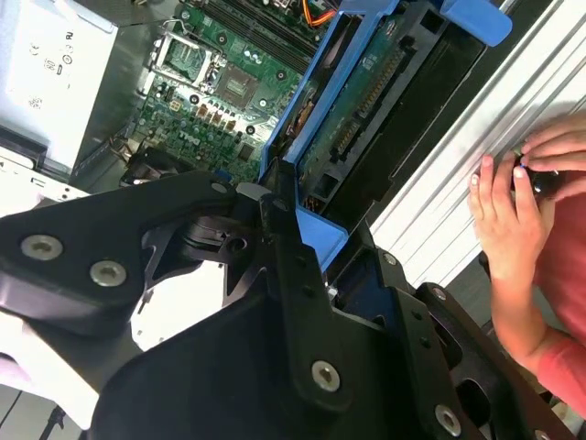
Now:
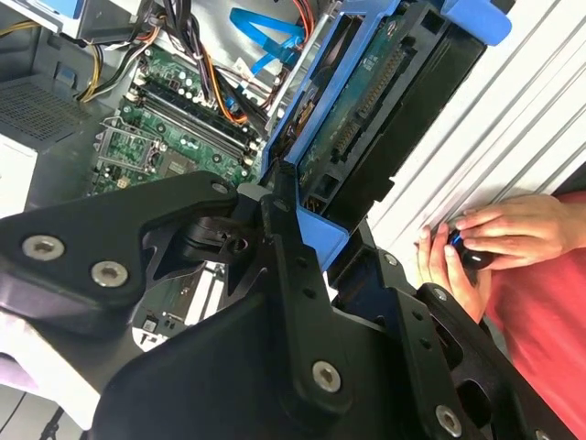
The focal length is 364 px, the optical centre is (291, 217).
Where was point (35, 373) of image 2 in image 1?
on the gripper
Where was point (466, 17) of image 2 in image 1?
moved
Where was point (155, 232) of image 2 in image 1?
on the gripper
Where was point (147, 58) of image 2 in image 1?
out of view
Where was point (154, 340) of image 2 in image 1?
hidden
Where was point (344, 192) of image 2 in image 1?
moved
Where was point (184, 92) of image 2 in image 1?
out of view
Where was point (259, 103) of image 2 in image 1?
out of view
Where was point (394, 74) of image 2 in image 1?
moved
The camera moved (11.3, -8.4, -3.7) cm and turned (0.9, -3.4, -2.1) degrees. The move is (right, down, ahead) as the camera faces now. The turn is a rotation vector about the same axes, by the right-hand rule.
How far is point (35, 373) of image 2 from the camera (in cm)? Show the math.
Same point in image 1: it moves with the camera, so can't triangulate
Estimated depth: about 6.7 cm
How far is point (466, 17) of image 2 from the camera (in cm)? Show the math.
Same point in image 1: it moved, so can't triangulate
Estimated depth: about 9.5 cm
